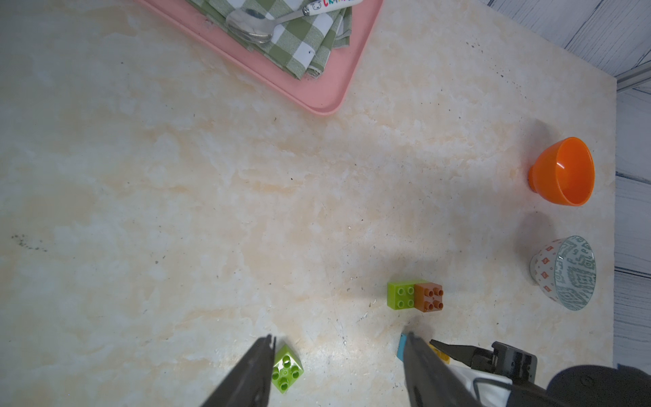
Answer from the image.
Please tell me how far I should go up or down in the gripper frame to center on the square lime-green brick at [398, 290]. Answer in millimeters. 135mm down
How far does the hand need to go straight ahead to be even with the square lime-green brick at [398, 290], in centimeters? 16.7cm
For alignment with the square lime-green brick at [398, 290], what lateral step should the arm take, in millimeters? 89mm to the right
